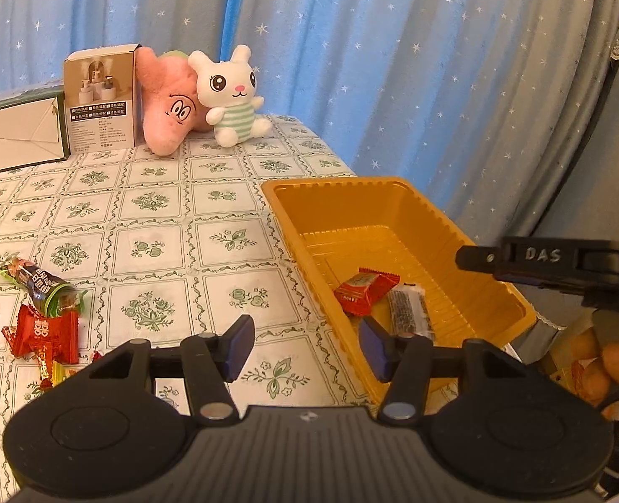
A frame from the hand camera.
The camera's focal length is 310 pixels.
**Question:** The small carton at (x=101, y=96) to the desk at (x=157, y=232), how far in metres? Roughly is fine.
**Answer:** 0.30

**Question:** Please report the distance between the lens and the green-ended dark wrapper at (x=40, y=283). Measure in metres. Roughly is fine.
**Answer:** 0.23

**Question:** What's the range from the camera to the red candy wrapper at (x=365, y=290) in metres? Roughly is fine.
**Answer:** 0.28

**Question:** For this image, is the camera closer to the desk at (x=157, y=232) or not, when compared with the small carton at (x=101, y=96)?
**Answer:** Yes.

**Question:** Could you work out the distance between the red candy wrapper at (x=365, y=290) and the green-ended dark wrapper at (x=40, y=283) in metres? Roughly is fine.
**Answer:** 0.33

